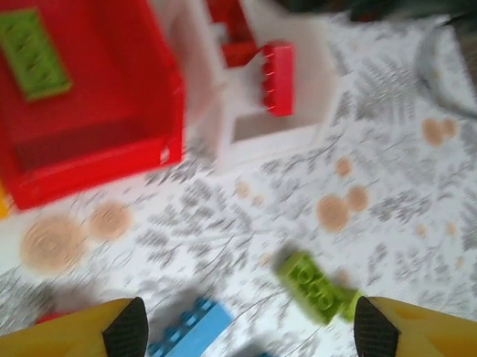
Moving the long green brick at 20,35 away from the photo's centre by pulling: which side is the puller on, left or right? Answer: left
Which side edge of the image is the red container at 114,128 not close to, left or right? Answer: right
